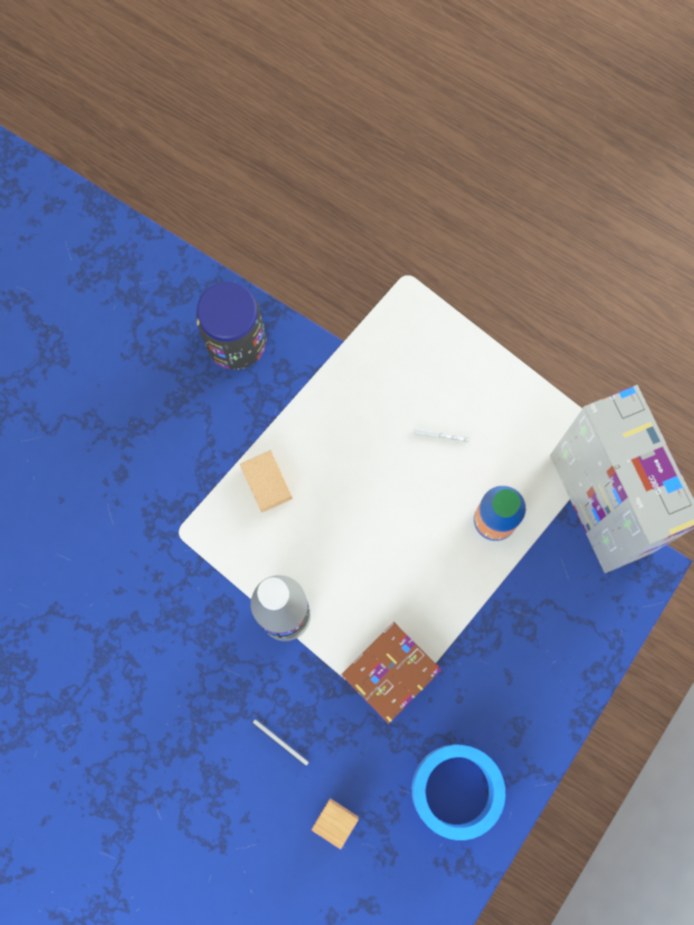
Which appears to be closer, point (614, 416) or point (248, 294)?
point (614, 416)

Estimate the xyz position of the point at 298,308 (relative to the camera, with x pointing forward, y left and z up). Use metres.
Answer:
(2.166, 0.089, 0.284)

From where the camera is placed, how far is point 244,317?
135.2 centimetres

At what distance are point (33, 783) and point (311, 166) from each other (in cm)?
131.2

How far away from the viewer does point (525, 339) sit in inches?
84.65

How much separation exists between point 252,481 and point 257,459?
0.090 ft

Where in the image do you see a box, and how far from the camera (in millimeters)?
(623, 480), 1203 millimeters

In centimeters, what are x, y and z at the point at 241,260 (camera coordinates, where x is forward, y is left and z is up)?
(218.7, 19.6, 37.6)

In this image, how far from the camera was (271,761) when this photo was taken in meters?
1.355

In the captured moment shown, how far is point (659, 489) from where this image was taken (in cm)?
120.0

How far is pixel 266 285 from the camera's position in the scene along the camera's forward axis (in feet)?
7.139

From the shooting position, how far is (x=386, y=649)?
1.356 metres

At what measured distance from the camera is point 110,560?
1.409 m

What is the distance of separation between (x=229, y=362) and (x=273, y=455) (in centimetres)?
12.6

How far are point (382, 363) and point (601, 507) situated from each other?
33.3cm

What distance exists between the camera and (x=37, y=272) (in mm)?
1492

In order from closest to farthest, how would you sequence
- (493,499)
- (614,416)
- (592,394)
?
(614,416), (493,499), (592,394)

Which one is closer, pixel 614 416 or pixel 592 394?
pixel 614 416
